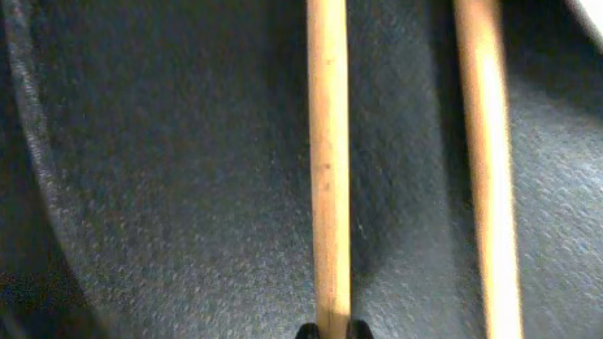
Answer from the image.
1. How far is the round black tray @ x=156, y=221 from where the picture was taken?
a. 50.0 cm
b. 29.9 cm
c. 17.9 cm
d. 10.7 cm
d
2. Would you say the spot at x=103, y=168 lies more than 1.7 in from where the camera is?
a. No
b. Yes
b
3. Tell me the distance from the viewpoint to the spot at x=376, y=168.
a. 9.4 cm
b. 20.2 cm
a
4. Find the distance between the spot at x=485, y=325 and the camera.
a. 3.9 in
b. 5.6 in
a
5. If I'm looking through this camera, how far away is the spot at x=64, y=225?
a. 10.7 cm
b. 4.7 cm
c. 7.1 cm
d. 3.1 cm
a
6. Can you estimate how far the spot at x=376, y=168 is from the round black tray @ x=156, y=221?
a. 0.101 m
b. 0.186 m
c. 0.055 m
c
